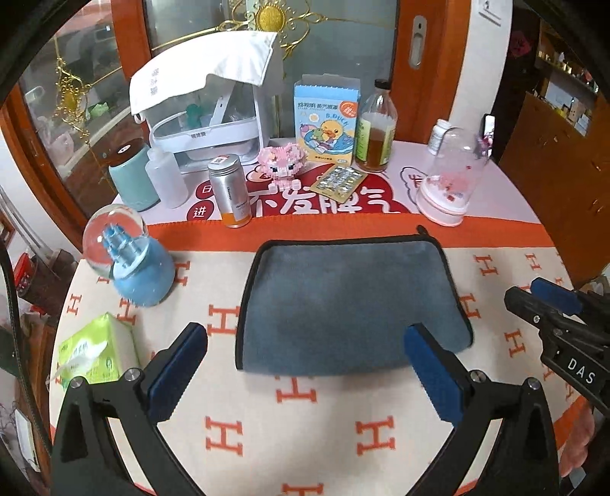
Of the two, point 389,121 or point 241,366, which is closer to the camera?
point 241,366

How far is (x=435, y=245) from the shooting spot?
31.5cm

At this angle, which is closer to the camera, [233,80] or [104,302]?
[104,302]

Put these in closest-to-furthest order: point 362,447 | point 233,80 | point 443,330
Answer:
point 362,447
point 443,330
point 233,80

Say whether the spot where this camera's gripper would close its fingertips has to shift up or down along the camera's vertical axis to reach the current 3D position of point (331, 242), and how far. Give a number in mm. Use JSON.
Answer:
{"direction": "up", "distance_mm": 58}

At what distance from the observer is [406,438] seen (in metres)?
0.193

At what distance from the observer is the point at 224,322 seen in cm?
28.2

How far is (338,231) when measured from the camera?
0.365m

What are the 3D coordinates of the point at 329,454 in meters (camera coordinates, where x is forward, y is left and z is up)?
(0.190, -0.028, -0.216)

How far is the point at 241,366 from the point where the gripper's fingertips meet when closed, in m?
0.143

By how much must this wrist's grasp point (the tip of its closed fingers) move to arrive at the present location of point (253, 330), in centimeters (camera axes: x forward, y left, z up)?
(12.5, 5.7, -4.7)

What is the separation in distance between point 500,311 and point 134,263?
53.9 cm

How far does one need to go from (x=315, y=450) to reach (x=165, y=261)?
1.007 feet

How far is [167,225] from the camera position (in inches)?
15.03

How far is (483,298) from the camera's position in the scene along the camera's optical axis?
28.8cm

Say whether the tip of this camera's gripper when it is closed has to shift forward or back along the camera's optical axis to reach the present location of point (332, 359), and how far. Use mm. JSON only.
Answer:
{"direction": "forward", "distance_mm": 106}

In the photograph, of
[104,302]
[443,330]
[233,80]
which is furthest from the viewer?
[233,80]

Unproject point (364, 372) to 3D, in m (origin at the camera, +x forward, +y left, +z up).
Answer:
(0.236, -0.069, -0.128)

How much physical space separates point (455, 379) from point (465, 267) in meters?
0.335

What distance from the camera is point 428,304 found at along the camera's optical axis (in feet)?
0.896

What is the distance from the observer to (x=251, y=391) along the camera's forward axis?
9.22 inches

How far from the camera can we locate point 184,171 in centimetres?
47.3

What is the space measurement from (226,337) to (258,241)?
15.4 centimetres

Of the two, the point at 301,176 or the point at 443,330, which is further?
the point at 301,176

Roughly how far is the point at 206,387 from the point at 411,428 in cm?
24.9

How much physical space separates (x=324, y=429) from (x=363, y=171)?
18.21 inches

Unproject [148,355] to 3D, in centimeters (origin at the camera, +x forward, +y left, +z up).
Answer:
(25.0, 21.3, -13.2)
